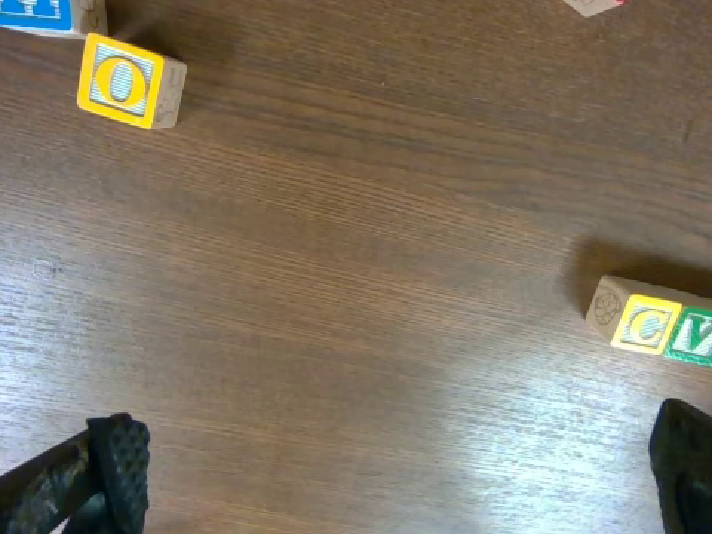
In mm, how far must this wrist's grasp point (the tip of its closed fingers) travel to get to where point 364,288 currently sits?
168

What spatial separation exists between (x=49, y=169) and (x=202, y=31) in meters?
0.100

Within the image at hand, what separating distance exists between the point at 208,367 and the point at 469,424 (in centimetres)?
15.7

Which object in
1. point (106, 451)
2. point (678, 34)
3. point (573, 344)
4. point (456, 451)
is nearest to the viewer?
point (106, 451)

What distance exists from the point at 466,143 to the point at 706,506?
0.629 ft

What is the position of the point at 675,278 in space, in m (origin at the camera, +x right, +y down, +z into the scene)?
(0.181, 0.006, 0.261)

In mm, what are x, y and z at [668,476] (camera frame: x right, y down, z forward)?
(57, 38, 84)

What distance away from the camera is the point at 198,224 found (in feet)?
0.820

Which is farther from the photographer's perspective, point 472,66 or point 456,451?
point 456,451

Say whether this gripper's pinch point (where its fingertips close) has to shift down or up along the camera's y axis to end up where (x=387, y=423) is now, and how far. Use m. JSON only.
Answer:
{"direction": "down", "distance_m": 0.060}

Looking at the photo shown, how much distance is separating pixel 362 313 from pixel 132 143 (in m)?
0.143

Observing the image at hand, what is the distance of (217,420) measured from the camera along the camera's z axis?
28.5 cm

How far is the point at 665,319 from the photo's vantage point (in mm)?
236

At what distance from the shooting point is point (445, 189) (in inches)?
9.65

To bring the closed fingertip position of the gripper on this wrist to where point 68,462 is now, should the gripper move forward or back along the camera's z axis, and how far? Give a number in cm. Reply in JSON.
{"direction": "back", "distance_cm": 1.7}

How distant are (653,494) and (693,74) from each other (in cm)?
26.3

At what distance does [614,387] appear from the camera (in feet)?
0.926

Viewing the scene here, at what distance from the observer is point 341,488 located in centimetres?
30.2

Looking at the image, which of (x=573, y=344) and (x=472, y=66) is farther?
(x=573, y=344)

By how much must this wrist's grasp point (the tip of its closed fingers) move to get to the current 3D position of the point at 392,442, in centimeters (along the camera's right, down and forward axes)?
(1.8, 7.3, 19.7)

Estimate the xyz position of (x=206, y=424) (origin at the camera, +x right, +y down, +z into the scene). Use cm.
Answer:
(-8.7, 9.2, 28.6)

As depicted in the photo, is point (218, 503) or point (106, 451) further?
point (218, 503)

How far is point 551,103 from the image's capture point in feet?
0.763

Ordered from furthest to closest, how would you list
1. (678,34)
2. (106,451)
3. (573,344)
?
(573,344), (678,34), (106,451)

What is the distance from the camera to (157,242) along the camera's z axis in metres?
0.252

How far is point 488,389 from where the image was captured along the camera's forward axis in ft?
0.923

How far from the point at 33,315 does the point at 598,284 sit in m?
0.307
